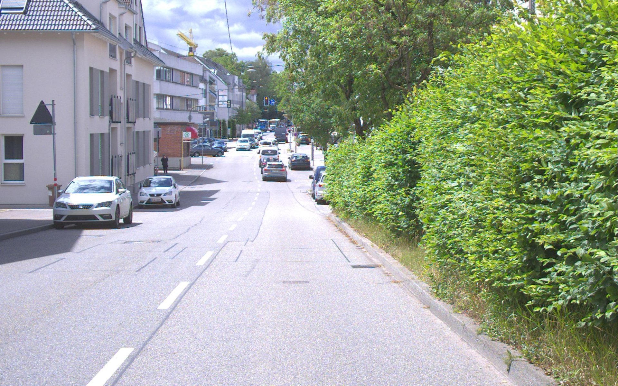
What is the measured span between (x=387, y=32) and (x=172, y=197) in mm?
26861

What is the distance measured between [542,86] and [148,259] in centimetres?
1237

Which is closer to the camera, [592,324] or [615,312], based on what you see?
[615,312]

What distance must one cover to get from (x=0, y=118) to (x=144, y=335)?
126 feet

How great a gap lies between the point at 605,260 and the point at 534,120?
191cm

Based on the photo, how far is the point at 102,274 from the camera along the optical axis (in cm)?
1663

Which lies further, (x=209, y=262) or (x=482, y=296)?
(x=209, y=262)

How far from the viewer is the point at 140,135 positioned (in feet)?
204

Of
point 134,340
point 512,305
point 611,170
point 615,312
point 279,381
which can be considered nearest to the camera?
point 611,170

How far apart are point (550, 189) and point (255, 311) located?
209 inches

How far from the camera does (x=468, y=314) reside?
11.1 m

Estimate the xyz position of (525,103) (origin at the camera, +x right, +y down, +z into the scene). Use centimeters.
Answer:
(157, -61, 793)

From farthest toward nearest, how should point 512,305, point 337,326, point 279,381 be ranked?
1. point 337,326
2. point 512,305
3. point 279,381

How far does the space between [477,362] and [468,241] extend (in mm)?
2165

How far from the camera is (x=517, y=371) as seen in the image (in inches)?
321

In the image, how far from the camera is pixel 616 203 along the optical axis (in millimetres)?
6220

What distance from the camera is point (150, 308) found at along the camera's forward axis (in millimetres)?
12531

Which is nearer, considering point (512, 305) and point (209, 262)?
point (512, 305)

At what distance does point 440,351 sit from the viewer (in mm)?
9725

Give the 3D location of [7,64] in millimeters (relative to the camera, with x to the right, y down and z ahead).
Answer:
(-12715, -5277, 46865)

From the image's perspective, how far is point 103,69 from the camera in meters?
49.2

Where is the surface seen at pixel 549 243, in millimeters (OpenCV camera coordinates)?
(1742, 393, 7931)

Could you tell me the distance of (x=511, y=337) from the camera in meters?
9.12
